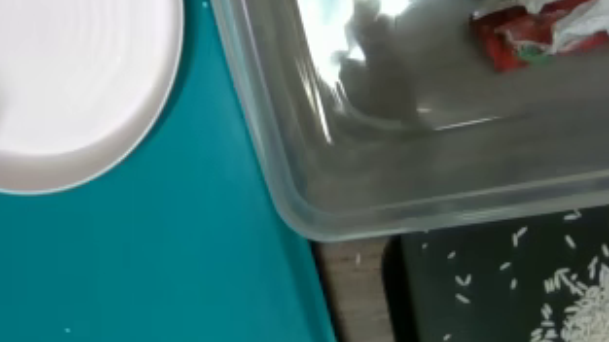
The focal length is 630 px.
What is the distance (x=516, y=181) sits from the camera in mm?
223

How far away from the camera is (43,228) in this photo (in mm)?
349

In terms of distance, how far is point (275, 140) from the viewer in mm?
221

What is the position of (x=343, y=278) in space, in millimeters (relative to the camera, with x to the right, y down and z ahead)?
(19, 56, 336)

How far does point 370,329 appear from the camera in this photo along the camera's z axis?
0.341m

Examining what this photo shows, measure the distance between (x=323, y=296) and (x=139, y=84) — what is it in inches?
5.80

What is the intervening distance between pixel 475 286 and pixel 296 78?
13.6cm

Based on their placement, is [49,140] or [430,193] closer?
[430,193]

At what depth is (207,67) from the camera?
316 millimetres

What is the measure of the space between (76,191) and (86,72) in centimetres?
6.8

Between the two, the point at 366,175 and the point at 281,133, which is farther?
the point at 366,175

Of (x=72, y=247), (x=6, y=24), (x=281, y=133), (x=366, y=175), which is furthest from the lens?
(x=72, y=247)

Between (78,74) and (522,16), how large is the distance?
0.214 m

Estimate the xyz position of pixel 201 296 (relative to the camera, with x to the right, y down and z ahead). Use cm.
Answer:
(-5.8, 6.9, 34.8)

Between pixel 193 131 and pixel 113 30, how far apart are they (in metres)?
0.066

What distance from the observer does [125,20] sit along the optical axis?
0.310 m

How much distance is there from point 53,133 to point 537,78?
0.245 meters

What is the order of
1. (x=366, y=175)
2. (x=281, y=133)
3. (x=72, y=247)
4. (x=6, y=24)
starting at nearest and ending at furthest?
(x=281, y=133) → (x=366, y=175) → (x=6, y=24) → (x=72, y=247)

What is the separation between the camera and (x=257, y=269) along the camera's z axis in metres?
0.340

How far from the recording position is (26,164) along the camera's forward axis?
336 mm

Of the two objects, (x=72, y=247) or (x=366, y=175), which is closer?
(x=366, y=175)

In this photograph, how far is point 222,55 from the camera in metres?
0.313

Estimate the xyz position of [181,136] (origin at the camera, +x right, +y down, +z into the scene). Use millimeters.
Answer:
(-65, -18, 327)
